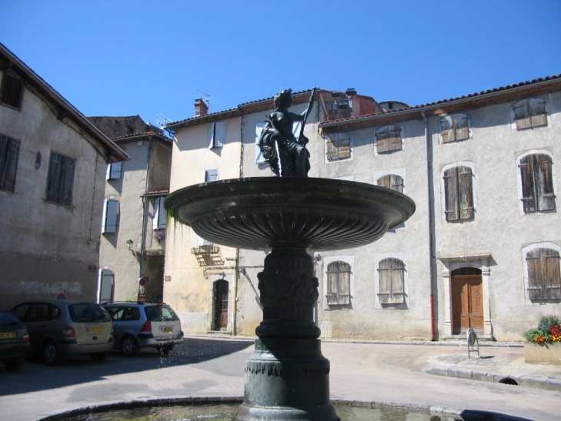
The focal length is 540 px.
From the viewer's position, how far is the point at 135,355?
1369 centimetres

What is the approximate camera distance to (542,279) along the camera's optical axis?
16.9 m

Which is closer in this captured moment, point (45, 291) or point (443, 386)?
point (443, 386)

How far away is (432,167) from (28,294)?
1387cm

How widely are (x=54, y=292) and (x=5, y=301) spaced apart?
1.76 m

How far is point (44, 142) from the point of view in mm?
16583

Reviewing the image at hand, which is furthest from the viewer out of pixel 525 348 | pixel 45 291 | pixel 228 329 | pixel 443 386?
pixel 228 329

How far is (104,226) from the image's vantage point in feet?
91.8

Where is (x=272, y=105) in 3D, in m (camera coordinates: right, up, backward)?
(-0.33, 4.52, -23.36)

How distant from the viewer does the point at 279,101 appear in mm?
6598

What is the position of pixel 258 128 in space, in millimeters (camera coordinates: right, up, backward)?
(-945, 3576, -23891)

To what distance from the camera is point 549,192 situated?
1738 centimetres

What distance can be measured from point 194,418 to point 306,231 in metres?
2.45

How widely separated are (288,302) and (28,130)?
13.4 meters

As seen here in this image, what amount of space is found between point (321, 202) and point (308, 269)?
95 centimetres

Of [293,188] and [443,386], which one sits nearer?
[293,188]

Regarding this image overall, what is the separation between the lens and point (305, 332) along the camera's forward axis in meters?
5.33

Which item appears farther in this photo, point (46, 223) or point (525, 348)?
point (46, 223)

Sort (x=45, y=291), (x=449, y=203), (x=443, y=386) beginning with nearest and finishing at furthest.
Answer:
1. (x=443, y=386)
2. (x=45, y=291)
3. (x=449, y=203)

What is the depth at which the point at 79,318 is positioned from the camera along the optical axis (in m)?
11.8

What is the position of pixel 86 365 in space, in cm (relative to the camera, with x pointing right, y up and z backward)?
(-423, -337, -1188)

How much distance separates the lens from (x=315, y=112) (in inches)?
894

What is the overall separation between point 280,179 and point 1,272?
40.9 feet
